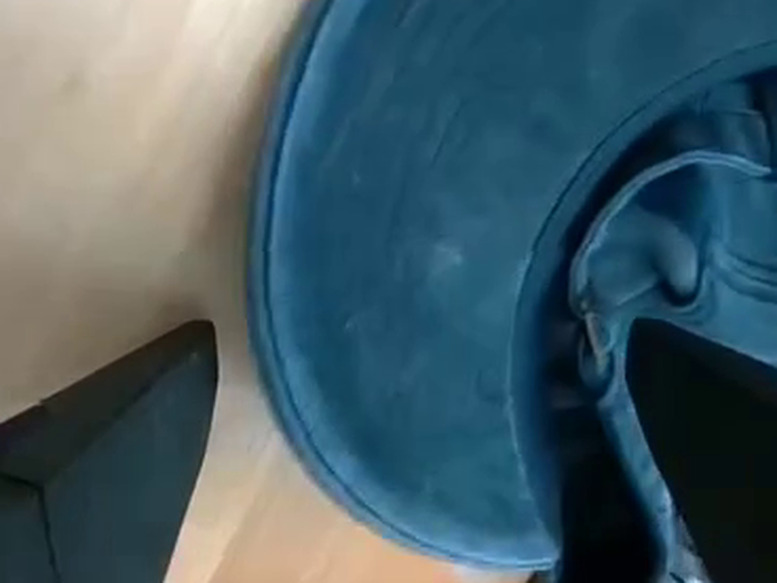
how much do we translate the arm in the plane perpendicular to the gripper's axis to target the denim hat
Report lengths in millimeters. Reply in plain English. -> Jog 38mm right and 23mm up.
How much reach is still needed along the approach axis to get level with the denim hat in millimeters? Reply in plain English. -> Something like 39mm.
